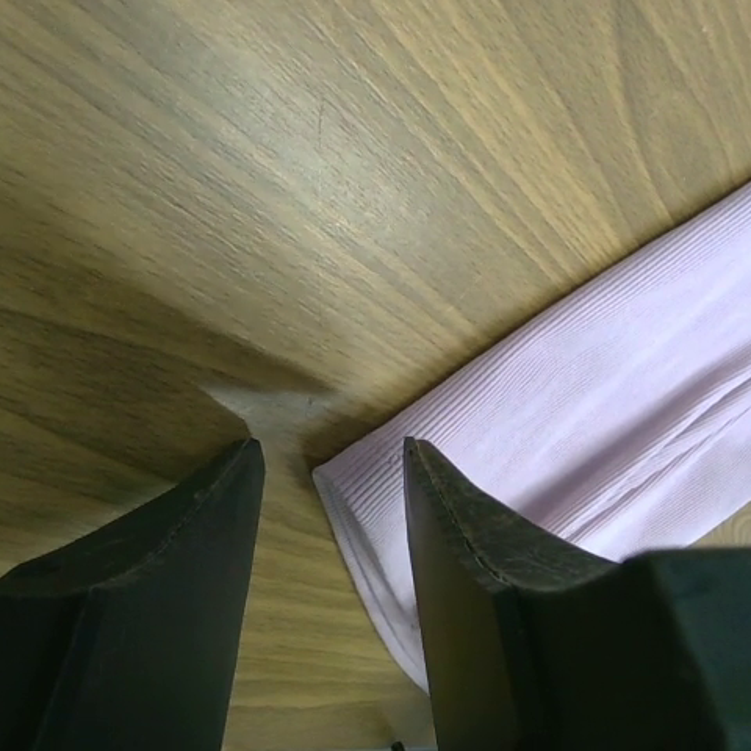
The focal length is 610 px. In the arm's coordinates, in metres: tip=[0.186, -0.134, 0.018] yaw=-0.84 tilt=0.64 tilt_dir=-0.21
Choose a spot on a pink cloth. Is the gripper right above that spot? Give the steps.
Pink cloth: pixel (654, 399)
Going straight down, the gripper lands at: (309, 429)
Error right in the image ≈ 0.144 m
Error up in the image ≈ -0.034 m (measured in the arm's xy plane; from this camera angle, the point appears above the landing spot)
Image right, in the arm's axes = (cos(yaw), sin(yaw)) = (cos(-0.84), sin(-0.84)) = (0.667, -0.745)
Image up, in the arm's axes = (-sin(yaw), cos(yaw)) = (0.745, 0.667)
Move = error right · image right + error up · image up = 0.144 · (0.667, -0.745) + (-0.034) · (0.745, 0.667) = (0.071, -0.130) m
Goal = tip + move = (0.186, -0.134) + (0.071, -0.130) = (0.257, -0.264) m
Length of the move = √(0.071² + (-0.130)²) = 0.148 m
Lined up (within 0.02 m)? 0.148 ≥ 0.02, so no
